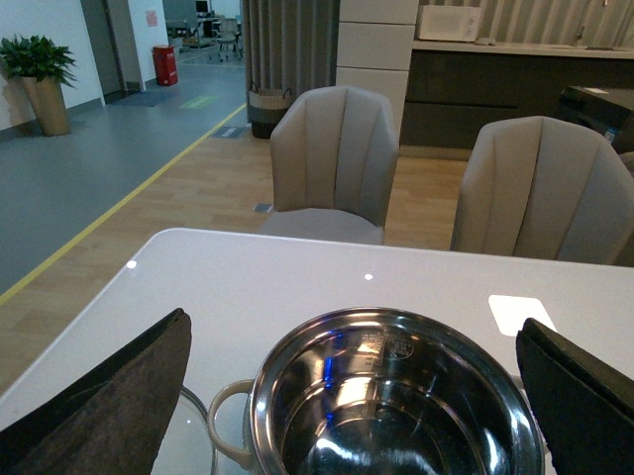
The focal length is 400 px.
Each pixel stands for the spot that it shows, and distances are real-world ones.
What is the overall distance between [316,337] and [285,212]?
1228mm

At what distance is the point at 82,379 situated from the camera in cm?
7.2

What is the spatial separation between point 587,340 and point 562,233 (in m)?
0.669

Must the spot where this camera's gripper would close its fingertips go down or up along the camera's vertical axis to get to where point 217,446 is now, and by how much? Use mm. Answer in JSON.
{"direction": "down", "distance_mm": 139}

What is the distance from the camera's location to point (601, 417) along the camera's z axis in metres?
0.074

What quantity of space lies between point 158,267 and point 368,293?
0.390 metres

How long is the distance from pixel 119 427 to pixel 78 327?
63.0 centimetres

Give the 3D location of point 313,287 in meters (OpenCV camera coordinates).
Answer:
(-0.005, 0.078, 0.703)

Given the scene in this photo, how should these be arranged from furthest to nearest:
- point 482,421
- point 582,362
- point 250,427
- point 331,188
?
point 331,188, point 482,421, point 250,427, point 582,362

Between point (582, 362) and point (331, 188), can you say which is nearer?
point (582, 362)

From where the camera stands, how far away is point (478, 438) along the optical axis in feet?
1.197

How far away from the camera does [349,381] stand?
1.403 ft

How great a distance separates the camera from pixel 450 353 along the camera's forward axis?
391mm

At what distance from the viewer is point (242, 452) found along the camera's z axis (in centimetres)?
30.3

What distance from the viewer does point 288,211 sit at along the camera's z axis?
160.3 cm

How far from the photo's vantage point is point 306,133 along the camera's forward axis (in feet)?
4.941

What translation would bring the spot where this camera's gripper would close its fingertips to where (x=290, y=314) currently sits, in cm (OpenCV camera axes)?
(-5.0, 9.3, 54.1)

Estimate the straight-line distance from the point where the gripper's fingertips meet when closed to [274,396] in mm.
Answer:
270

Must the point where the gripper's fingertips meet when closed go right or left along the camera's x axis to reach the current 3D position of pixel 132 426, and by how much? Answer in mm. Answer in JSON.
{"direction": "left", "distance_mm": 44}

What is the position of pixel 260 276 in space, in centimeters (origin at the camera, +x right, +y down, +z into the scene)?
(-10.3, 6.1, 72.8)

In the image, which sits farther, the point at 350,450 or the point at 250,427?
the point at 350,450

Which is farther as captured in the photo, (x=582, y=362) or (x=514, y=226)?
(x=514, y=226)

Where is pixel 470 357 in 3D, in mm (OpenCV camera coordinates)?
(148, 110, 379)

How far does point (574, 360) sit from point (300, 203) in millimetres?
1548

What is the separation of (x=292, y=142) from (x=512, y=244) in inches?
33.09

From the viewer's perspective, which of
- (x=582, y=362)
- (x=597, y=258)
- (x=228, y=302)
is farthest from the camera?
(x=597, y=258)

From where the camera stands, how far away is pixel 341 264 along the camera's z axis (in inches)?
30.09
